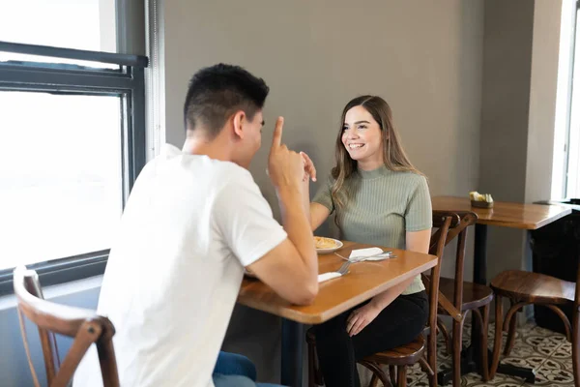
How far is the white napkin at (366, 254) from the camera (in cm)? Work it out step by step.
Endpoints: (348, 257), (383, 251)
True size: about 12.2 cm
Size in the image = sqrt((383 - 348)^2 + (257 - 251)^2) = 36 px
Focal length: about 540 px
Distance = focal length * true size / size in the image = 540 * 12.2 / 36 = 183.0 cm
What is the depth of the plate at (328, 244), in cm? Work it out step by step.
Endpoints: (315, 244), (343, 244)
True size: about 10.2 cm
Size in the image = 343 - 315 = 28 px
Distance = focal length * true size / size in the image = 540 * 10.2 / 28 = 196.7 cm
